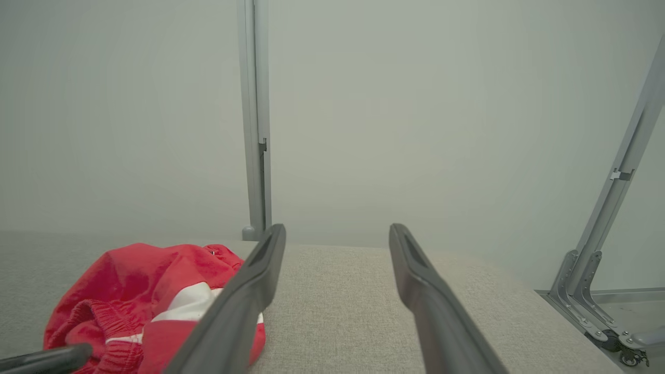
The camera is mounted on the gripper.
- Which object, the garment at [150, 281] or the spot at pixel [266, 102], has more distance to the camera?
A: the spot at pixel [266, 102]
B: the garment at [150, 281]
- A: the spot at pixel [266, 102]
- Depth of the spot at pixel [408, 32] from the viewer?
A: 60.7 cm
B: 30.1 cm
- A: 60.7 cm
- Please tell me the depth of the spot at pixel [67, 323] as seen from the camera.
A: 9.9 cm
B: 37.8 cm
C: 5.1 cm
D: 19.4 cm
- D: 19.4 cm
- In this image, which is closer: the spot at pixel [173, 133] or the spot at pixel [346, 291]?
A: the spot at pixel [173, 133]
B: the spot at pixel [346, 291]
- B: the spot at pixel [346, 291]
